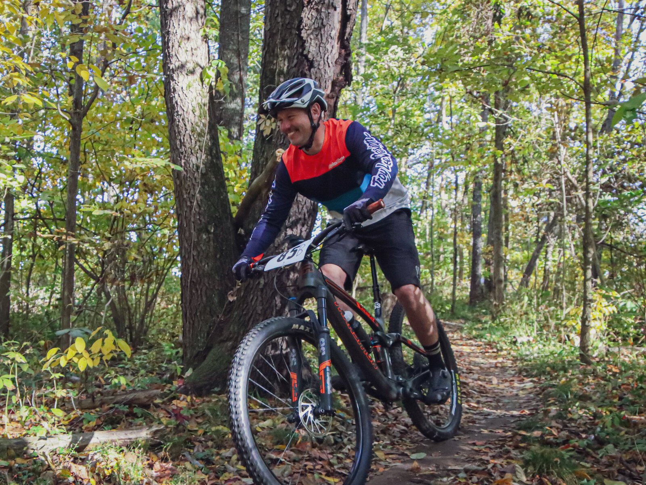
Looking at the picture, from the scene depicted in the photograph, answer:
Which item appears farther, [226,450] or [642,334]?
[642,334]

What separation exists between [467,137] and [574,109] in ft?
8.41

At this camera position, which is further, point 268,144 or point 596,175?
point 596,175

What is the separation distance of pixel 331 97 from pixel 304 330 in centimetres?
232

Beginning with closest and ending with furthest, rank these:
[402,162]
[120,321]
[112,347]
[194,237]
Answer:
[112,347]
[194,237]
[120,321]
[402,162]

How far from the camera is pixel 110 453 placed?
3.12 meters

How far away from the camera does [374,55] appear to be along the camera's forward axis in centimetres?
1384

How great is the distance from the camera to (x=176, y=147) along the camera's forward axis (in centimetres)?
466

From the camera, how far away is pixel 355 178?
3533mm

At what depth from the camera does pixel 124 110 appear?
231 inches

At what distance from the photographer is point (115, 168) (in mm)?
5746

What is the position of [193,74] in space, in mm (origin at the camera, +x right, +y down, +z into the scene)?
(-1155, -1501, 4688)

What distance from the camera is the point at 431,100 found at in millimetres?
13008

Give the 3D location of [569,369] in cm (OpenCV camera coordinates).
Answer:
(300, 154, 640)

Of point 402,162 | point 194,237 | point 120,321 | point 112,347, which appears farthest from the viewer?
point 402,162

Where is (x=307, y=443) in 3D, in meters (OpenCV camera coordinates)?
(-0.09, 1.22, 3.20)

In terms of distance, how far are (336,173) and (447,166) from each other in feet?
36.0

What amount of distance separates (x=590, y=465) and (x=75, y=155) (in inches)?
189

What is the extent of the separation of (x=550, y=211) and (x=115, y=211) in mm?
8639

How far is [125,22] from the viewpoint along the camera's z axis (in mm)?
6441

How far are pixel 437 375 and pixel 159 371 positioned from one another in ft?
8.74

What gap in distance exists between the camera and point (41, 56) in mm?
4871
